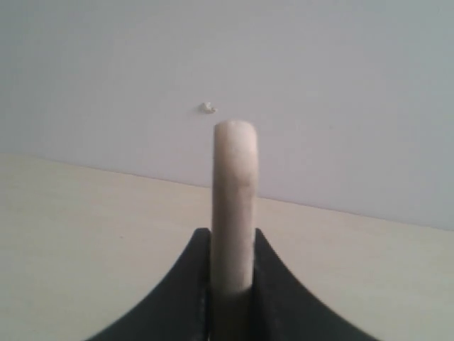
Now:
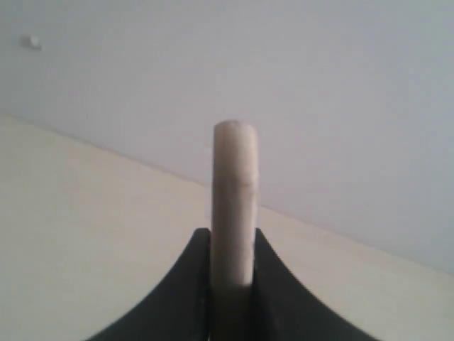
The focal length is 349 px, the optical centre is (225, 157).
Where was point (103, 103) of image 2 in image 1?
[267, 136]
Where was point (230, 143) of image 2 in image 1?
moved
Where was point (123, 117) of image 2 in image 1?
[287, 145]
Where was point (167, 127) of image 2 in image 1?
[331, 145]
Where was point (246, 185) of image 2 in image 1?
moved
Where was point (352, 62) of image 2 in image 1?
out of view
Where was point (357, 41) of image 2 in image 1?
out of view
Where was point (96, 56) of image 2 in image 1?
[258, 92]
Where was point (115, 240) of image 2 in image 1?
[318, 258]
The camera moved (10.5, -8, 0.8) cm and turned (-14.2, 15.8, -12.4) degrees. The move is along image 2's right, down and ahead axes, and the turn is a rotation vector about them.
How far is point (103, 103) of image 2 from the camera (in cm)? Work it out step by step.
Same point in image 1: (267, 136)
Lens distortion: small
Without the rotation = (267, 136) rotated by (14.2, -15.8, 12.4) degrees = (184, 45)
Disparity in x = 184 - 103 = 81 px
Pixels from centre = 184 - 225 = -41 px
Depth = (focal length × move right - pixels from centre × move ahead) / disparity = (349 × 10.5 - (-41) × 0.8) / 81 = (3664.5 - (-32.8)) / 81 = 3697.3 / 81 = 45.6 cm
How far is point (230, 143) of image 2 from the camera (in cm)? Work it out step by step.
Same point in image 1: it moved, so can't triangulate
Estimated depth ≈ 8.1 cm
